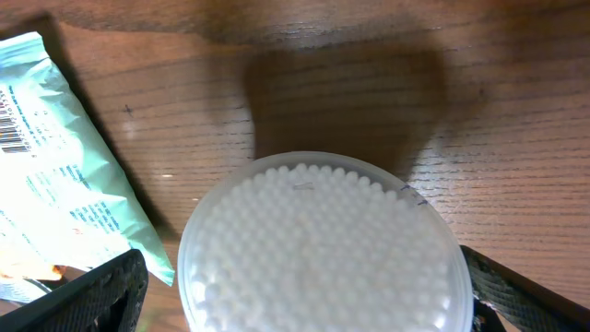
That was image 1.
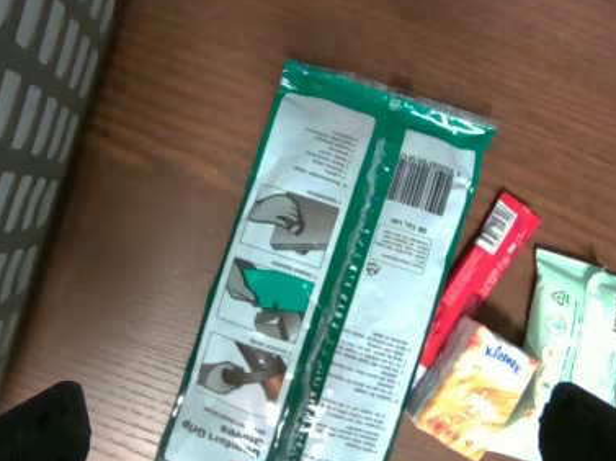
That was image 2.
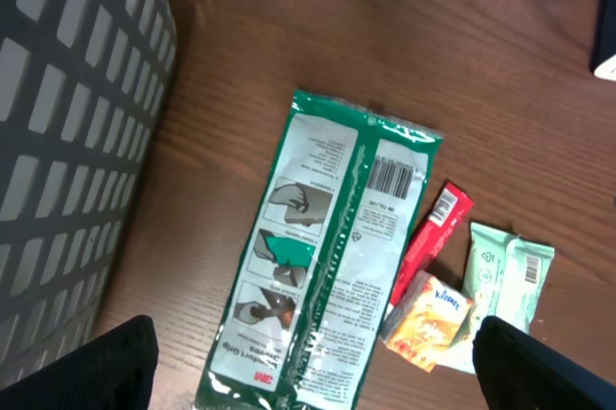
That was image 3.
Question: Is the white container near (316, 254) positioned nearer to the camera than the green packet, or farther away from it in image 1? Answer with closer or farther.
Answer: closer

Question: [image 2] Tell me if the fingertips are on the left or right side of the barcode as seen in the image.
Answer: left

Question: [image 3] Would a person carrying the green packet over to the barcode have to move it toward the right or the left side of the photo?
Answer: right

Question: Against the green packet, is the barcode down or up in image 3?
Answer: up

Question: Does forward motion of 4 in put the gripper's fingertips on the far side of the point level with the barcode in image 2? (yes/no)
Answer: no

